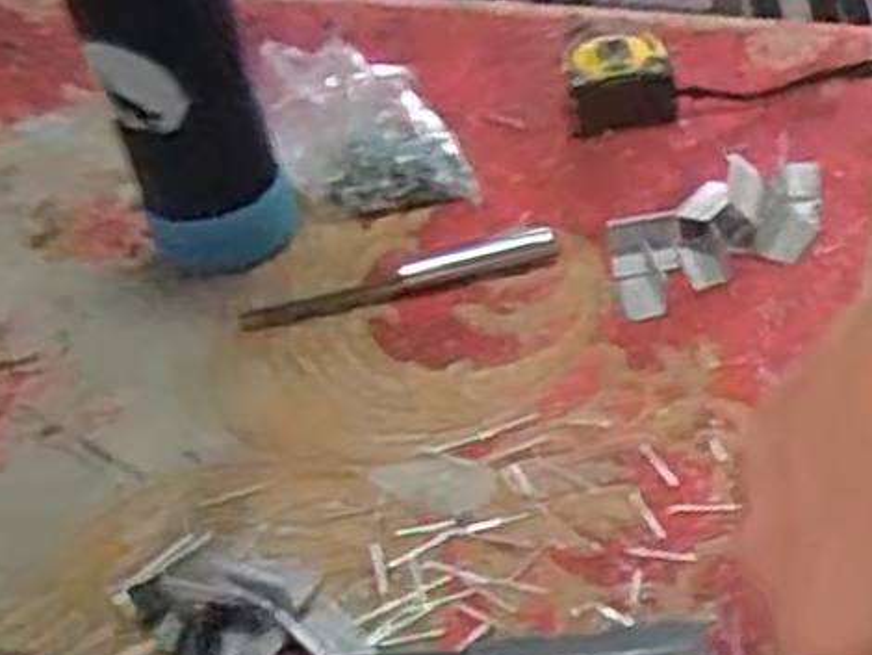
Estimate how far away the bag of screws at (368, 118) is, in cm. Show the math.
Endpoints: (259, 46), (478, 197)
True size: about 17.6 cm
Size in pixels = sqrt((478 - 259)^2 + (197 - 46)^2) = 266 px
Focal length: about 1330 px
Distance from the camera = focal length * true size / size in pixels = 1330 * 17.6 / 266 = 88.0 cm
